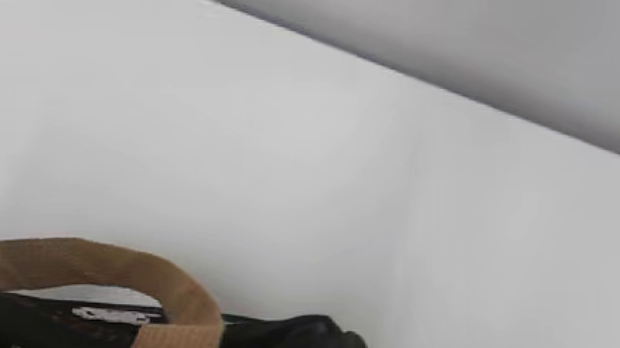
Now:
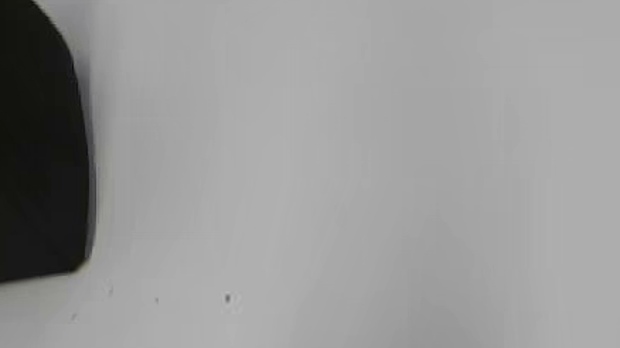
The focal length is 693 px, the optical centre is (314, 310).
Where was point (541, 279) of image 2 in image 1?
out of view
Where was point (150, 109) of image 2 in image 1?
out of view
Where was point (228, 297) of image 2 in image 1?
out of view
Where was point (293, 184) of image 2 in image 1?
out of view
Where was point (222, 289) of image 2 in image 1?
out of view
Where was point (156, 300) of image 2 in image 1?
out of view
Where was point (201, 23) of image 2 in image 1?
out of view
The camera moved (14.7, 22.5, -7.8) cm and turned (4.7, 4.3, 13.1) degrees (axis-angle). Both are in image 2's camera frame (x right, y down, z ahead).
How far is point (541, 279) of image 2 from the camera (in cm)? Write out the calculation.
In image 1: out of view, so can't triangulate
Estimated depth ≈ 39.7 cm
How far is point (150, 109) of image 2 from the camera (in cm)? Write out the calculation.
In image 1: out of view, so can't triangulate
Estimated depth ≈ 43.5 cm
